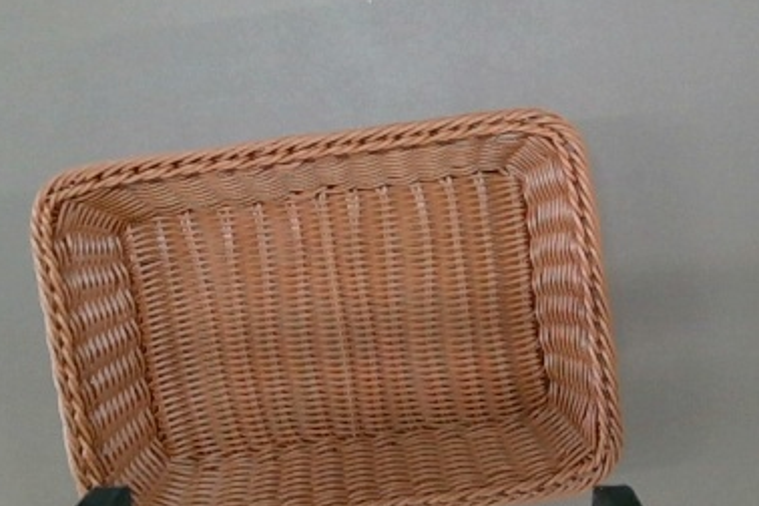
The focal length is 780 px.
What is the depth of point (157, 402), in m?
0.535
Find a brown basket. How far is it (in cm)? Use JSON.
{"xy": [330, 330], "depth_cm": 53.1}
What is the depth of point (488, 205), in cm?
52.6
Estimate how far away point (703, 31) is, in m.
0.528
